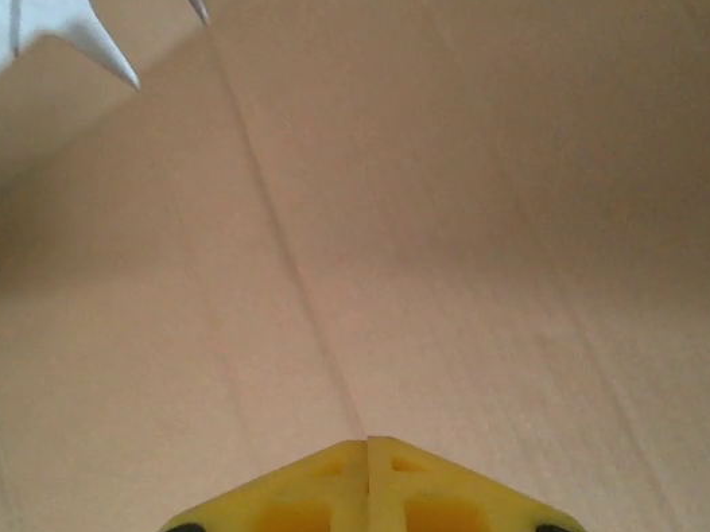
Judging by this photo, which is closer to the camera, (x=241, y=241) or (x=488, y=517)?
(x=488, y=517)

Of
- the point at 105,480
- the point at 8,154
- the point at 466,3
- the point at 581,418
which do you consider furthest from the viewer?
the point at 8,154

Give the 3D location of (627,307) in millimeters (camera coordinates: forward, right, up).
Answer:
(167, 86, -13)

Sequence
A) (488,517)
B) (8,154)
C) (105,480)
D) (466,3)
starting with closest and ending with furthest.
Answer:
(488,517) → (466,3) → (105,480) → (8,154)

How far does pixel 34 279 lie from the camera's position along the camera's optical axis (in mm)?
287

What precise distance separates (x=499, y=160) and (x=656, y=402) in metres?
0.093

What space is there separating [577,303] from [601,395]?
0.030m

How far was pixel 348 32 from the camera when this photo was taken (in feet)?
0.705

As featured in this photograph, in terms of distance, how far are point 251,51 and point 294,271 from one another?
0.100 m

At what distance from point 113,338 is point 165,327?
0.033 m

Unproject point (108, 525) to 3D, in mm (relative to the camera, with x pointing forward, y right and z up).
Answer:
(253, -119, -125)

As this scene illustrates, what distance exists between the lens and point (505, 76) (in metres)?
0.187

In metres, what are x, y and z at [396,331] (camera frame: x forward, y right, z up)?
(0.199, 0.016, -0.025)

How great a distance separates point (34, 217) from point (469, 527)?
0.973 feet

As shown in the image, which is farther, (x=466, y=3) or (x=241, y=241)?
(x=241, y=241)

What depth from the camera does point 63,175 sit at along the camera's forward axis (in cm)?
28.1

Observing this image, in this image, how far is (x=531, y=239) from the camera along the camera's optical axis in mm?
181

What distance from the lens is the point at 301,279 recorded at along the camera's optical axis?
0.713ft

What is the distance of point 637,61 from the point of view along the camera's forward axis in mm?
170

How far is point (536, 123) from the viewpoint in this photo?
182mm

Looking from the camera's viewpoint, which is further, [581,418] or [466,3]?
[466,3]

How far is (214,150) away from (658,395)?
0.648 feet

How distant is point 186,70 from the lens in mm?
249
